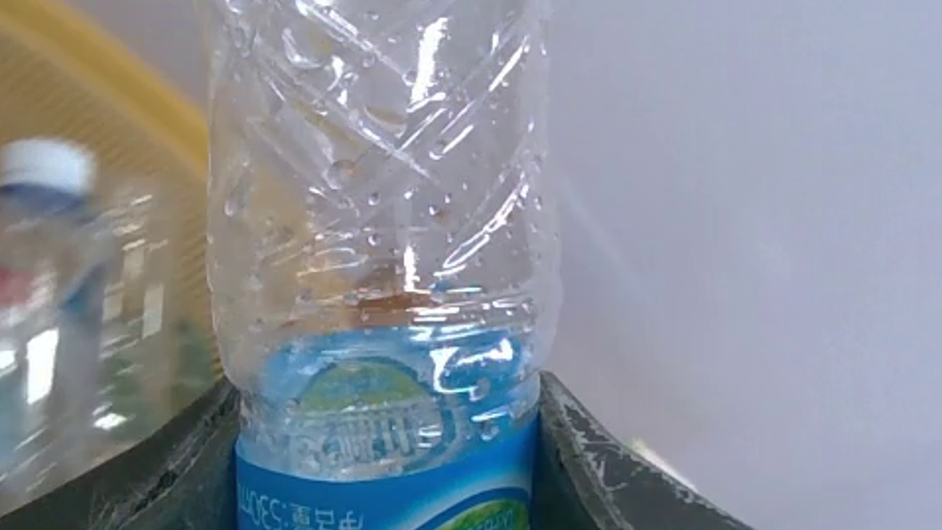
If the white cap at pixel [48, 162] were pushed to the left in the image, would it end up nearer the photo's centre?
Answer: No
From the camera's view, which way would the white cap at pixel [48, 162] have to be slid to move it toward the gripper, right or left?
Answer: Right
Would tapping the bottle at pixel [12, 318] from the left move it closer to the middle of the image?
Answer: Yes
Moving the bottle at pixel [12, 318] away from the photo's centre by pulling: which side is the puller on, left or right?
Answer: Left
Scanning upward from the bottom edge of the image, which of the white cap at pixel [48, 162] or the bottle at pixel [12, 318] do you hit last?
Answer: The white cap
